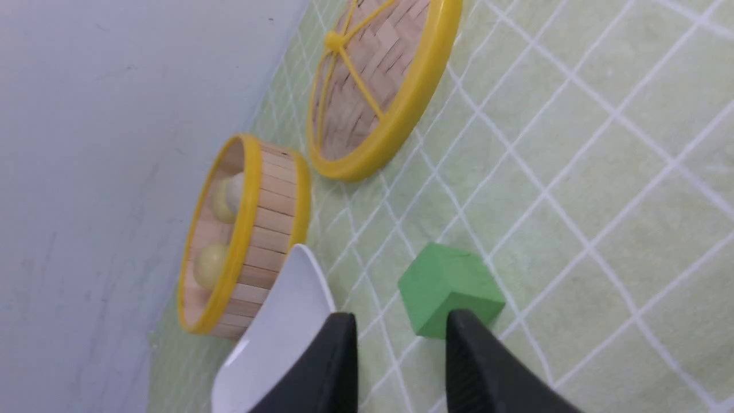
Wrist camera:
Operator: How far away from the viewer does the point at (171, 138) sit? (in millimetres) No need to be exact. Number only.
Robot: 842
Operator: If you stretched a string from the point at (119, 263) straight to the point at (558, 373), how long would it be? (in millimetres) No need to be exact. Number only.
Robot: 924
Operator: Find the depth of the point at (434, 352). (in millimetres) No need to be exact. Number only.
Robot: 299
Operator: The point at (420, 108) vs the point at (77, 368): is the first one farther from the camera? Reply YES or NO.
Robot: NO
